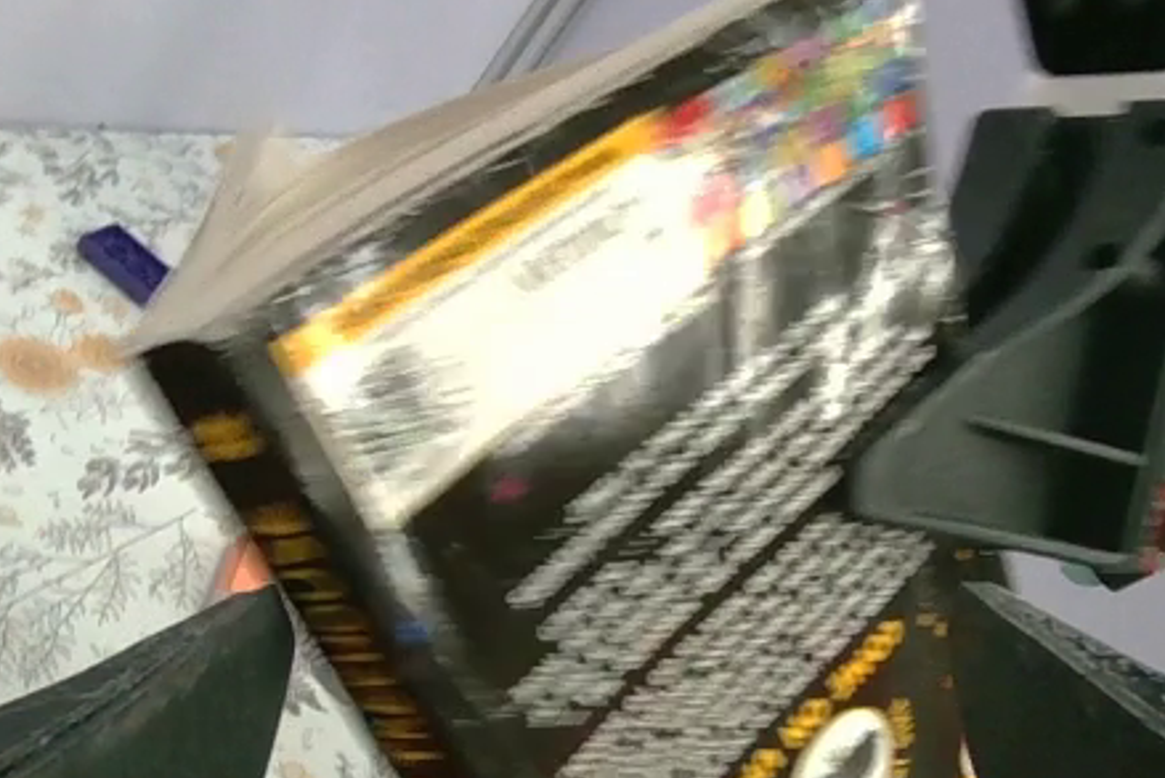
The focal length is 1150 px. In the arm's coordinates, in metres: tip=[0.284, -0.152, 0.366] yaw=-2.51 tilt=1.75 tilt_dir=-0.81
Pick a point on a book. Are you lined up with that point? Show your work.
Book: pixel (537, 333)
Spot straight below the gripper: (524, 691)
Error right in the picture: about -0.023 m
Error up in the picture: about 0.024 m
Picture right, in the arm's axes = (cos(yaw), sin(yaw)) = (cos(-2.51), sin(-2.51)) = (-0.807, -0.590)
Picture up, in the arm's axes = (-sin(yaw), cos(yaw)) = (0.590, -0.807)
Move = error right * picture right + error up * picture up = -0.023 * (-0.807, -0.590) + 0.024 * (0.590, -0.807) = (0.033, -0.006) m
Target = tip + move = (0.284, -0.152) + (0.033, -0.006) = (0.317, -0.158) m
Distance to move = sqrt(0.033^2 + (-0.006)^2) = 0.034 m
Lined up (within 0.02 m)? 0.034 >= 0.02, so no
